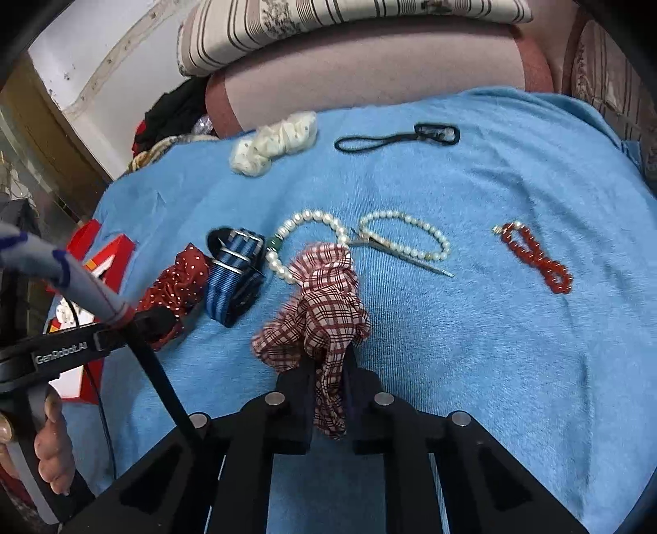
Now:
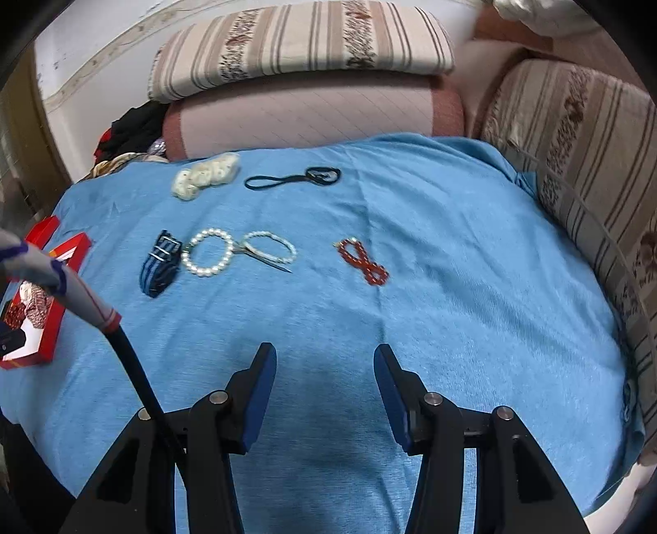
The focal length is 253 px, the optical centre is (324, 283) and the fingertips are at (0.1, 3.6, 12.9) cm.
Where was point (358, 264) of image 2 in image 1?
[535, 262]
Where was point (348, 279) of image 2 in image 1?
[527, 286]
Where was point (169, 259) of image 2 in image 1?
[250, 267]
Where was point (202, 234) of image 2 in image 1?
[293, 220]
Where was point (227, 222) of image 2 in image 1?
[327, 199]
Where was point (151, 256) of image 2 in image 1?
[219, 268]
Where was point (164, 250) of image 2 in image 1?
[239, 254]
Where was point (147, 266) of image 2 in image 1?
[214, 284]
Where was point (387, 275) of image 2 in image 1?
[571, 278]
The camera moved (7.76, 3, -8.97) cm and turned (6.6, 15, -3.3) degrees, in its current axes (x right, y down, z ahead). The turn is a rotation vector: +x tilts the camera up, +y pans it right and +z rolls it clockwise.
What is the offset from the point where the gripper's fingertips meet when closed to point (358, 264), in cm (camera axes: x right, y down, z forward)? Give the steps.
Match in image 1: (535, 262)
Lens distortion: too large to triangulate
Depth by eye ≈ 26.1 cm
Right of the camera = (x - centre x) · depth / focal length = (358 - 324) · 26.1 / 253 = 3.5 cm
Down from the camera = (y - centre y) · depth / focal length = (264 - 283) · 26.1 / 253 = -2.0 cm
From the fingertips = (right, down, depth) - fingertips = (3.5, -2.0, 26.1) - (0.1, 3.6, 12.9) = (3.4, -5.6, 13.2) cm
Between the fingers? no
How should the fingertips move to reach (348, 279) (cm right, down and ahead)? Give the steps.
Match in image 1: (527, 286)
Lens distortion: too large to triangulate
Depth by eye ≈ 25.1 cm
Right of the camera = (x - centre x) · depth / focal length = (348 - 324) · 25.1 / 253 = 2.4 cm
Down from the camera = (y - centre y) · depth / focal length = (279 - 283) · 25.1 / 253 = -0.4 cm
From the fingertips = (right, down, depth) - fingertips = (2.4, -0.4, 25.1) - (0.1, 3.6, 12.9) = (2.3, -4.0, 12.2) cm
Between the fingers? no
